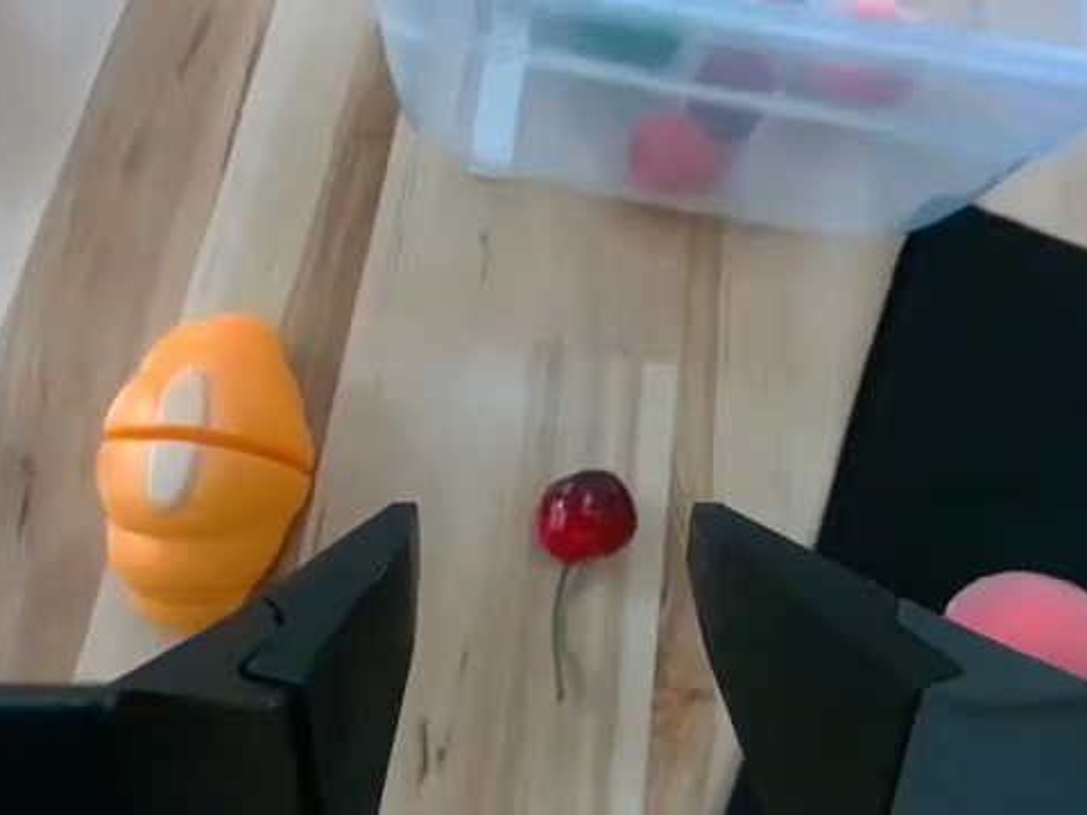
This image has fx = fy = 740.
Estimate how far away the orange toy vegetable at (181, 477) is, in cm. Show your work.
Real size ~ 4.4 cm
Opposite edges: (101, 490), (313, 457)
Size in pixels = sqrt((313 - 101)**2 + (490 - 457)**2) = 215 px
Depth = focal length * real size / size in pixels = 740 * 4.4 / 215 = 15.1 cm
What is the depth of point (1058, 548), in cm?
18.1
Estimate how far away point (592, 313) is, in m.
0.200
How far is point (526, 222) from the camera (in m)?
0.206
